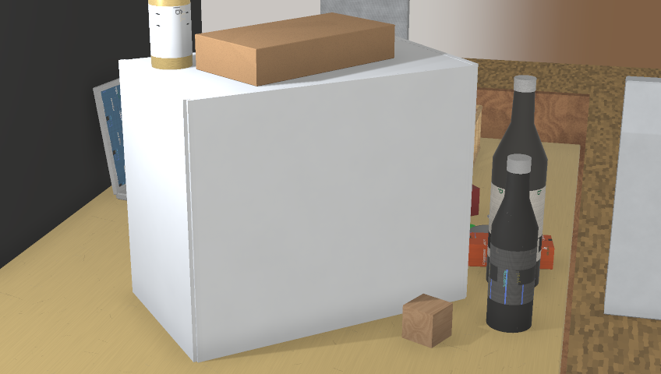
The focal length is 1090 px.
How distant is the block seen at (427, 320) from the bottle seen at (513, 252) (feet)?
0.5 feet.
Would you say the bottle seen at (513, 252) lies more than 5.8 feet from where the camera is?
No.
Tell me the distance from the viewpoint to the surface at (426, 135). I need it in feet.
4.6 feet.
